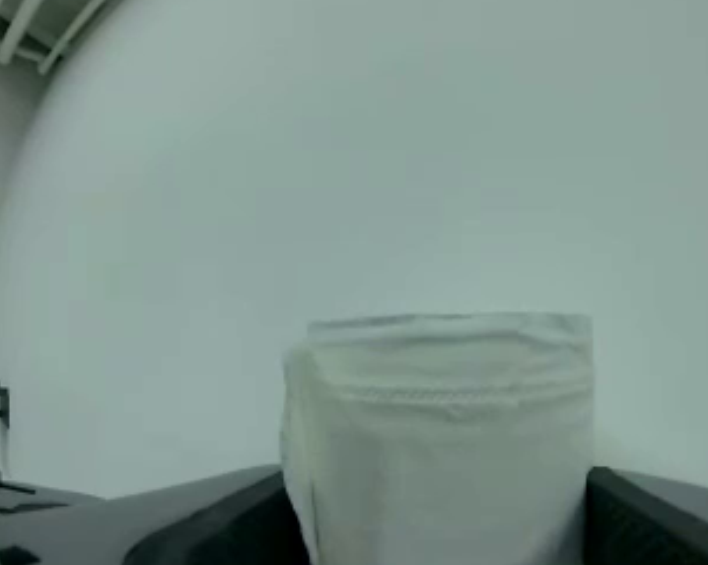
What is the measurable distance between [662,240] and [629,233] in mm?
19

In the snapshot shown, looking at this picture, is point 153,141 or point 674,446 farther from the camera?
point 153,141

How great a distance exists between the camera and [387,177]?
0.798ft

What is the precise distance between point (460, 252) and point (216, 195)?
0.251 metres

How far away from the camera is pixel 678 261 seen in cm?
13.4

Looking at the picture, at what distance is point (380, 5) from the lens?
0.982 ft

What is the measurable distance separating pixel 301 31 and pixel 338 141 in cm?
18.4

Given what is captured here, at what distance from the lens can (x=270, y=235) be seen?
0.291m

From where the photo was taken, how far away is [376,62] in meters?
0.279

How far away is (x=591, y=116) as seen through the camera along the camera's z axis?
6.88 inches

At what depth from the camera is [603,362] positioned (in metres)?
0.147

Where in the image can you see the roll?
[441, 500]

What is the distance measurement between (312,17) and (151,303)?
1.144ft

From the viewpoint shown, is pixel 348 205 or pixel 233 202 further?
pixel 233 202

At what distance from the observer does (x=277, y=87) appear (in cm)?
33.9

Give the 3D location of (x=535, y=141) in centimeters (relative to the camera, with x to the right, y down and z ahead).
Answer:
(10.9, -9.0, 19.1)

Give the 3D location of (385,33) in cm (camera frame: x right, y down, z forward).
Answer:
(1.8, -22.3, 28.3)
